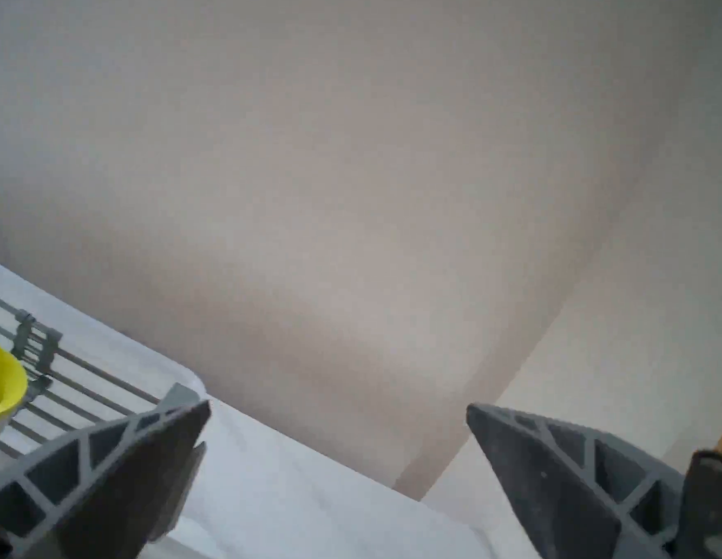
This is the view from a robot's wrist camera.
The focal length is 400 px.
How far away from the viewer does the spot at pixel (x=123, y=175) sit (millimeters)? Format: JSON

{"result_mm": 1003}

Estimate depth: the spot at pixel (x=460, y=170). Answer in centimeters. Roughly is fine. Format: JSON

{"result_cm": 105}

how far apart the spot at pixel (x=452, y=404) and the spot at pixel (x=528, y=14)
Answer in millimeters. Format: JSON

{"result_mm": 1104}

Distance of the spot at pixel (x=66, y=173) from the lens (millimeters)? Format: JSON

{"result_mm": 992}

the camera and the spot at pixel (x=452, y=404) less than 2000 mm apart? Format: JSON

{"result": true}

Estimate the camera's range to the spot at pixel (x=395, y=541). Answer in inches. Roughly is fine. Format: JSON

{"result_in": 29}

